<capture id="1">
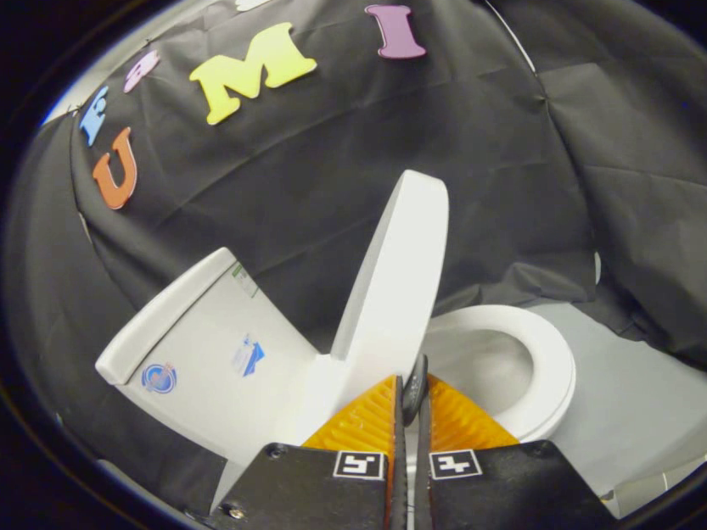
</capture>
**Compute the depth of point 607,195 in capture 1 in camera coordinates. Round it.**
roughly 51 cm

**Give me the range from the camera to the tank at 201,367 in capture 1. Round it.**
roughly 32 cm

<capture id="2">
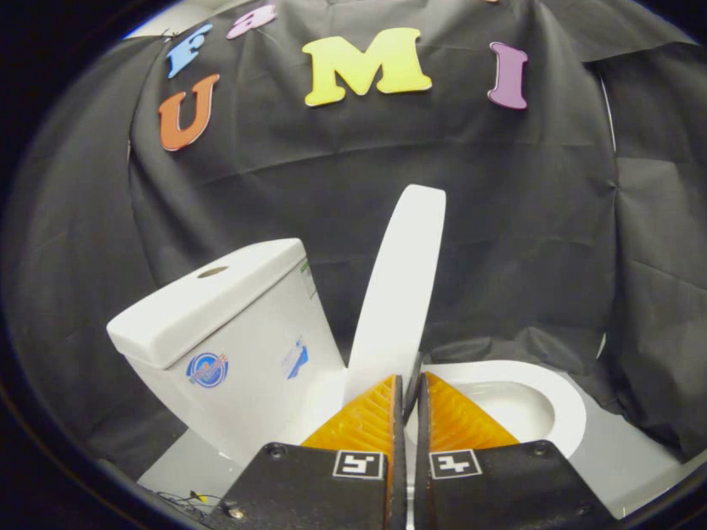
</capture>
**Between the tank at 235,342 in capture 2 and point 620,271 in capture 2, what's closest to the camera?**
the tank at 235,342 in capture 2

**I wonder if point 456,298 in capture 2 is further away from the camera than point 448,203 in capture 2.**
yes

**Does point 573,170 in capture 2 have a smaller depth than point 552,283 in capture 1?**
yes

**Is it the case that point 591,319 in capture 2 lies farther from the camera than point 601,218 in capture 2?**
yes

